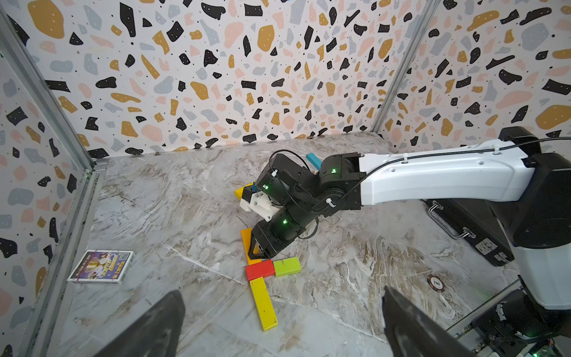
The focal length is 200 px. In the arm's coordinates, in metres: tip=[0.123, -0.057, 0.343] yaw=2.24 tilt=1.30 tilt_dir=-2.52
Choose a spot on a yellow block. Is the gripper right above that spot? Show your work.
Yellow block: pixel (268, 319)
Where the gripper would land: below the picture
Gap right in the picture ≈ 0.024 m
Gap up in the picture ≈ 0.085 m
Picture right, in the arm's axes = (cos(yaw), sin(yaw)) = (cos(2.24), sin(2.24)) = (-0.620, 0.784)
Picture up, in the arm's axes = (-sin(yaw), cos(yaw)) = (-0.784, -0.620)
Move = gap right × picture right + gap up × picture up = 0.024 × (-0.620, 0.784) + 0.085 × (-0.784, -0.620) = (-0.082, -0.034) m
New position = tip + move = (0.123, -0.057) + (-0.082, -0.034) = (0.041, -0.091) m
Distance to move = √((-0.082)² + (-0.034)²) = 0.089 m
Lined up (within 0.02 m)? 0.089 ≥ 0.02, so no
